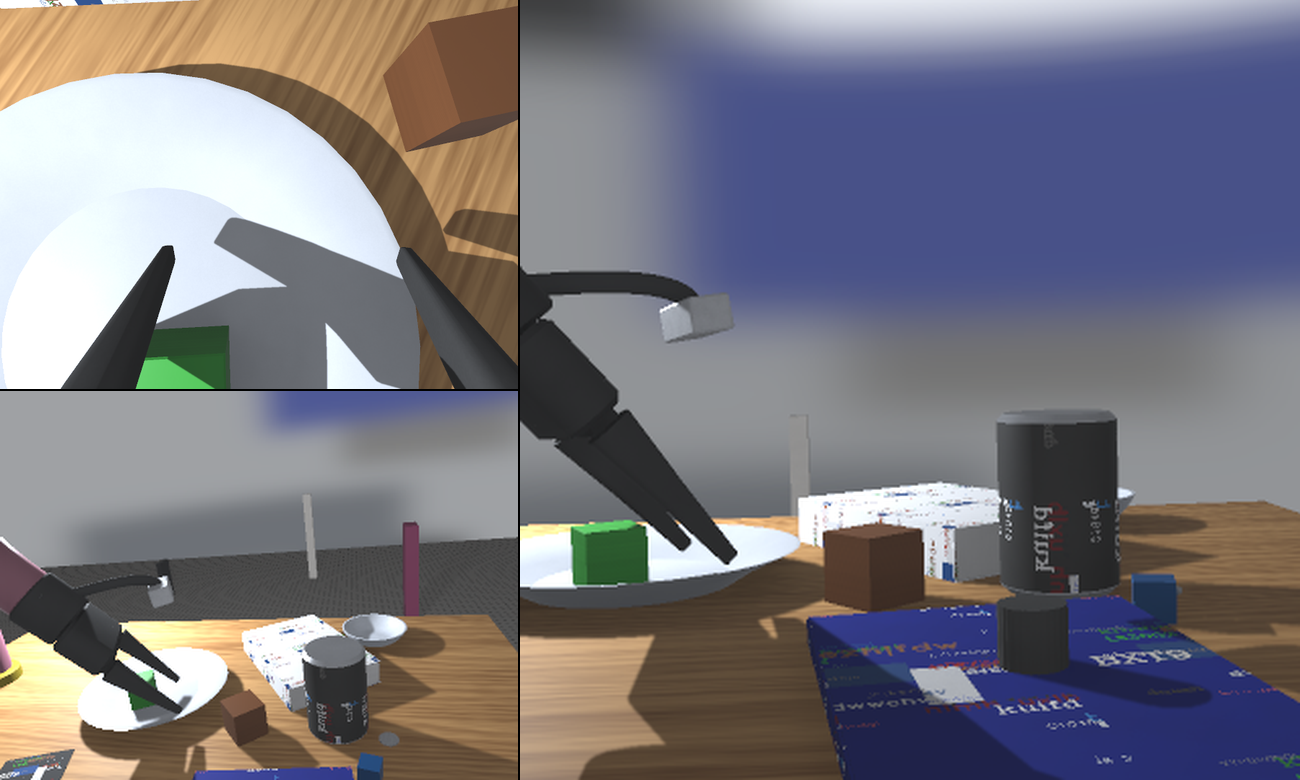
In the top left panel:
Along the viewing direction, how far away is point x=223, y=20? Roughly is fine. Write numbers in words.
One hundred seventy-five millimetres.

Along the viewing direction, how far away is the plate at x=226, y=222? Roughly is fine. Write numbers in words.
One hundred fifty-seven millimetres.

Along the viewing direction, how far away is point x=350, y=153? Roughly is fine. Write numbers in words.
One hundred sixty-nine millimetres.

